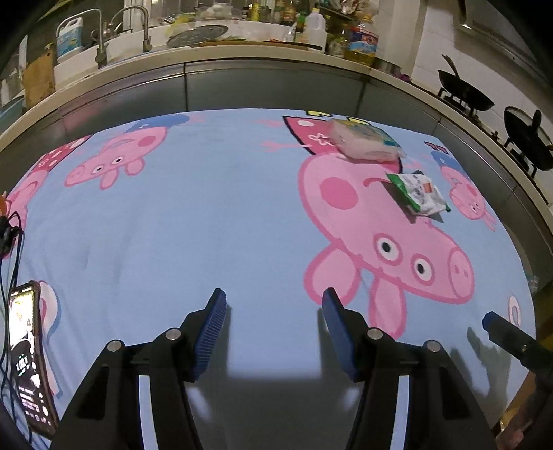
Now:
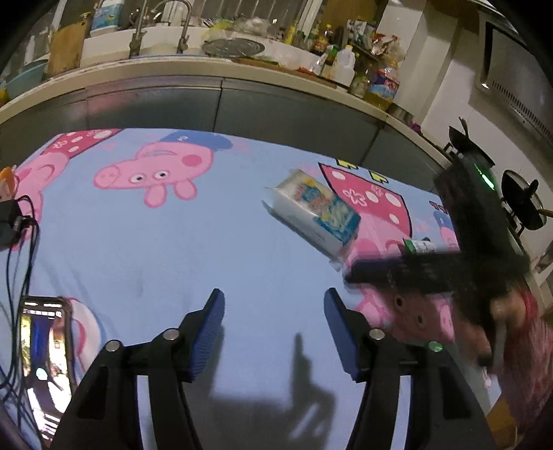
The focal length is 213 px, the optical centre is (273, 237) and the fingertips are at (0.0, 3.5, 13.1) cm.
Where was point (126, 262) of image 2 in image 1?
[79, 240]
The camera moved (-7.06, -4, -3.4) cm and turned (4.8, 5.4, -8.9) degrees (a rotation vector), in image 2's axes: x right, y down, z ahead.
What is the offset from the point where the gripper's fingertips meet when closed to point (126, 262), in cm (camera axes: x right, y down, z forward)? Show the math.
Same point in image 1: (79, 240)
Lens distortion: too large to triangulate
Depth ≈ 16.2 cm
Right of the camera ≈ -13.7 cm
Down from the camera ≈ 2.3 cm
Offset = (right, down, depth) − fingertips = (-13.7, 2.3, 16.2) − (0.0, 3.5, 13.1) = (-13.7, -1.2, 3.1) cm
Would closing now pinch that exact spot? no
